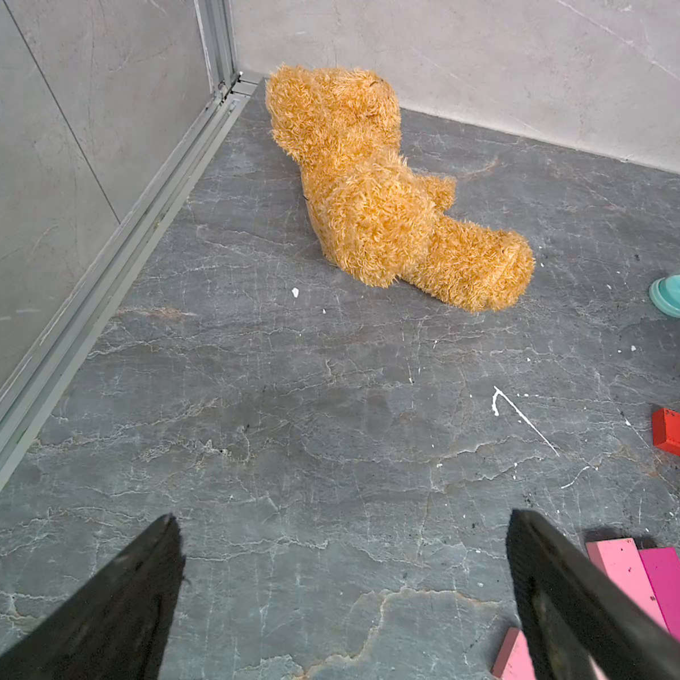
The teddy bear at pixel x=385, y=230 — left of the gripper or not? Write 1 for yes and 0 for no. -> 0
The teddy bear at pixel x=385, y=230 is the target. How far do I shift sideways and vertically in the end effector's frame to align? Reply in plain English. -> Move the gripper 22mm right and 36mm up.
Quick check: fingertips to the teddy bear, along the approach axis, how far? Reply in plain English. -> 156mm forward.
